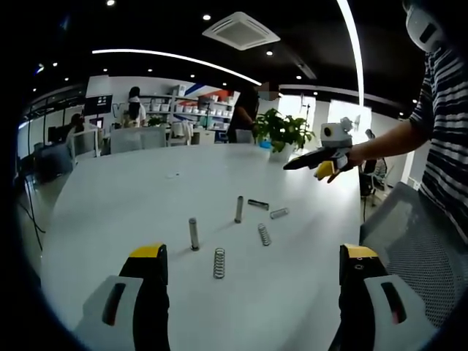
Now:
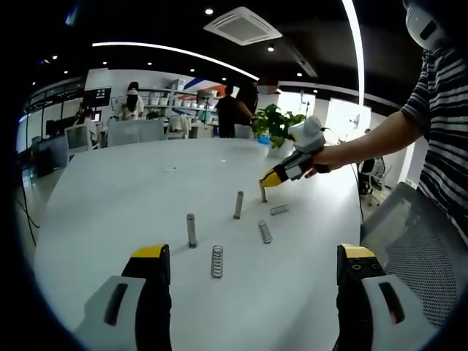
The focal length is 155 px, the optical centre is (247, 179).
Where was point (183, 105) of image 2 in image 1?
[185, 111]
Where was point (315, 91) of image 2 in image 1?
[315, 93]
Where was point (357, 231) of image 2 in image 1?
[357, 232]
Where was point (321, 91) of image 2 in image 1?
[321, 92]
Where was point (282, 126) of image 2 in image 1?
[282, 131]
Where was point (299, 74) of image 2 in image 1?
[298, 77]
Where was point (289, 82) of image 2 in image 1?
[289, 85]
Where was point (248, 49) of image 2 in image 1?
[247, 53]
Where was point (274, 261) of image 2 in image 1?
[274, 263]
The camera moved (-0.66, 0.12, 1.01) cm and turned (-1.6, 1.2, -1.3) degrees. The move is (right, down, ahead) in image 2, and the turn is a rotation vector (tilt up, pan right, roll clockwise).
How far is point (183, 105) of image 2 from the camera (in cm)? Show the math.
In image 1: (185, 111)
Lens distortion: too large to triangulate
Depth by eye ≈ 409.0 cm
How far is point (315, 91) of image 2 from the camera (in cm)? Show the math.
In image 1: (315, 93)
Lens distortion: too large to triangulate
Depth by eye ≈ 378.5 cm
